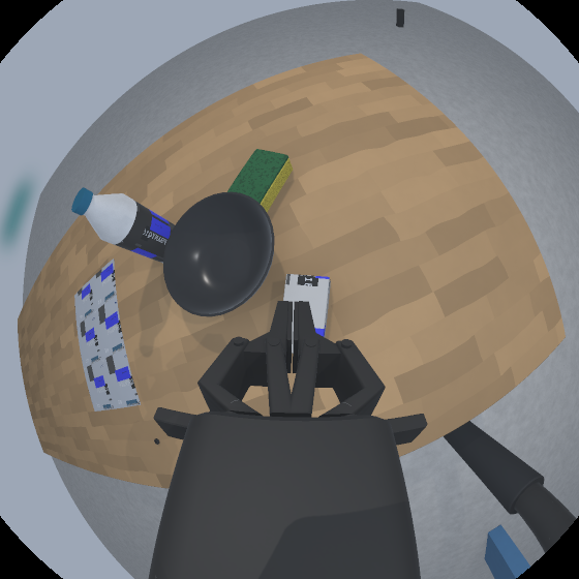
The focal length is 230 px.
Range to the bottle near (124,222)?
8.4 inches

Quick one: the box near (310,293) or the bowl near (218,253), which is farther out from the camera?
the bowl

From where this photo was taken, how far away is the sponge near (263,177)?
10.9 inches

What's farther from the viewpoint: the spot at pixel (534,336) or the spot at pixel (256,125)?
the spot at pixel (256,125)

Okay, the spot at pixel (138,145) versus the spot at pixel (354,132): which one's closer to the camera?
the spot at pixel (354,132)

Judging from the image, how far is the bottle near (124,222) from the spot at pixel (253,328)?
8.2 inches

